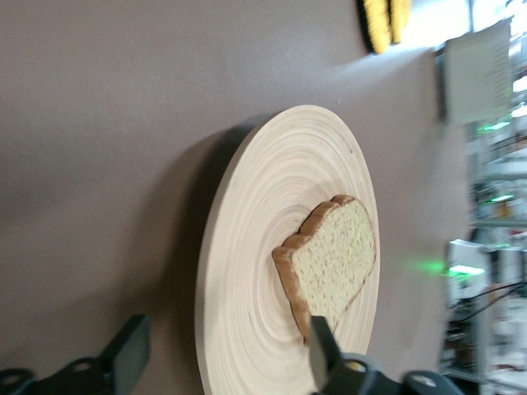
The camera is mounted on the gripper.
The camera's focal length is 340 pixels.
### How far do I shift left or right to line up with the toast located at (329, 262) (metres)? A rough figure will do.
0.09 right

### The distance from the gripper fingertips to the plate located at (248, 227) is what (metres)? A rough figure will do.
0.11

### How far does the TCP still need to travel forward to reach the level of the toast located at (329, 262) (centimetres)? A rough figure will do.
17

